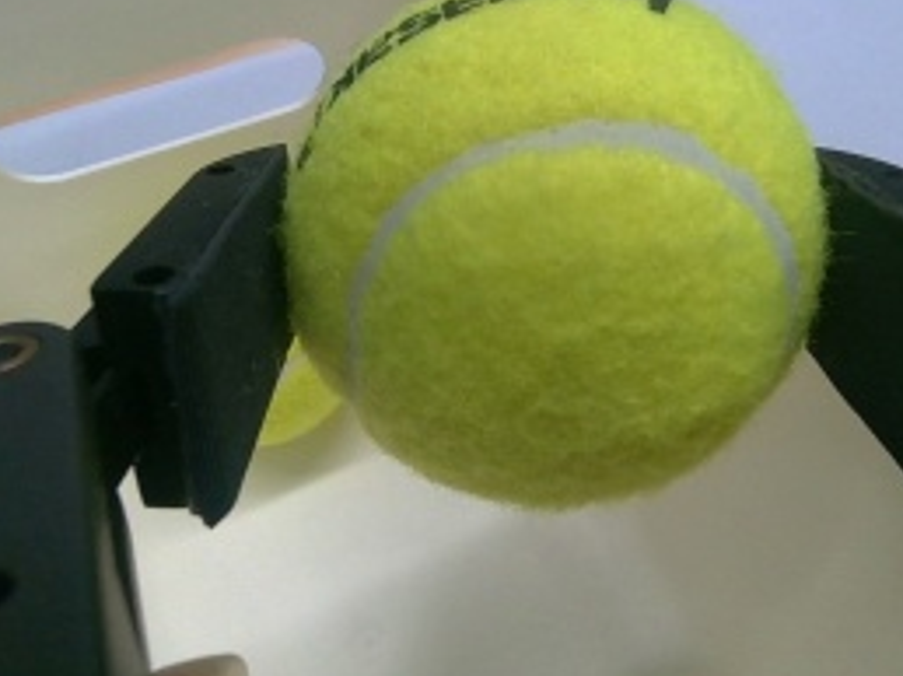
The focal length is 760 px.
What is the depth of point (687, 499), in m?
0.207
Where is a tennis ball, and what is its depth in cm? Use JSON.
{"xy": [554, 229], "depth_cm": 6.2}
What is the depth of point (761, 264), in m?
0.069
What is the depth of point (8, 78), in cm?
17.1
